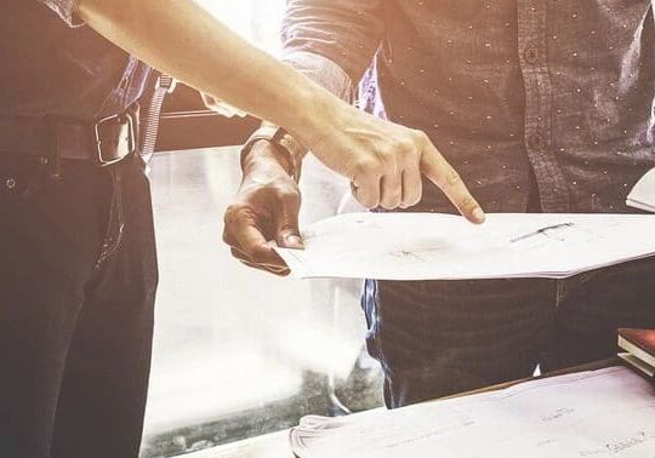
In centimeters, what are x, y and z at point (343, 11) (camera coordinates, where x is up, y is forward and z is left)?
(29, 148, -2)

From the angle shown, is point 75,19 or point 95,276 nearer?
point 75,19

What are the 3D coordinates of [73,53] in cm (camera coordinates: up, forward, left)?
(25, 157, 36)

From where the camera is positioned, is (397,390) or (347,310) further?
(347,310)

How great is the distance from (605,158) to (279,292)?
1.41 meters

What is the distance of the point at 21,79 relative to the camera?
1.54 meters

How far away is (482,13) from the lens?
58.2 inches

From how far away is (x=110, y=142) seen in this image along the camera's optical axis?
1657 mm

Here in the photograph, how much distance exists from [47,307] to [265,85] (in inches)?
24.5

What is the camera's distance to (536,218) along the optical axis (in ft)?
4.02

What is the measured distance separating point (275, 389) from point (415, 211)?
140 cm

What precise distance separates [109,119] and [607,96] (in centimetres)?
73

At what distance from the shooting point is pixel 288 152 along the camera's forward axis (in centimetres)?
130

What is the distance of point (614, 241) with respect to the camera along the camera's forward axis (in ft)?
3.54

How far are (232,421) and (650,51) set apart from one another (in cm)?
155

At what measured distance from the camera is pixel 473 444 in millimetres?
1038

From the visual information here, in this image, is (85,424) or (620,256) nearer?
(620,256)

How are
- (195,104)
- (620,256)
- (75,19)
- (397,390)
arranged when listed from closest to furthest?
(620,256), (75,19), (397,390), (195,104)

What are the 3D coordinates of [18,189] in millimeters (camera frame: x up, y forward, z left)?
(54, 1549, 436)

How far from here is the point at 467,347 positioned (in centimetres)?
145

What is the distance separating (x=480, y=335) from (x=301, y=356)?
144 cm

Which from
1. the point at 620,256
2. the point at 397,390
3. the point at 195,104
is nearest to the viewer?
the point at 620,256

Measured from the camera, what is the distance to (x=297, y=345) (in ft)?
9.29
